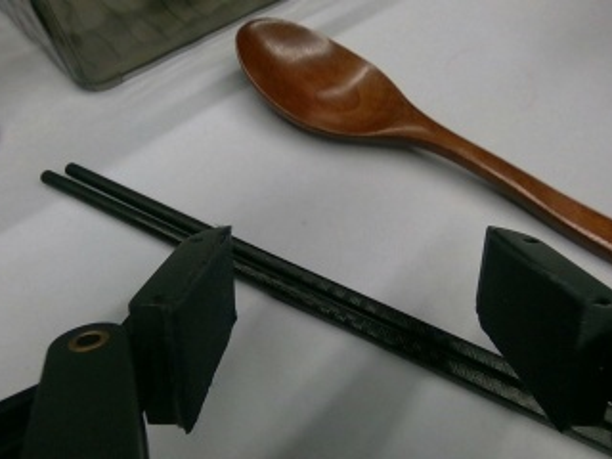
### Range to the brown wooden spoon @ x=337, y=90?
142 mm

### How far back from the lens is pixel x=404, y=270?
127 mm

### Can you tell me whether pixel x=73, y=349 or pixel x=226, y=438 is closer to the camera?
Pixel x=73, y=349

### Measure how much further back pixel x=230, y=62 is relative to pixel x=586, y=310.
106 mm

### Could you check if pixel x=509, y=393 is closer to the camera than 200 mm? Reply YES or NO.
YES

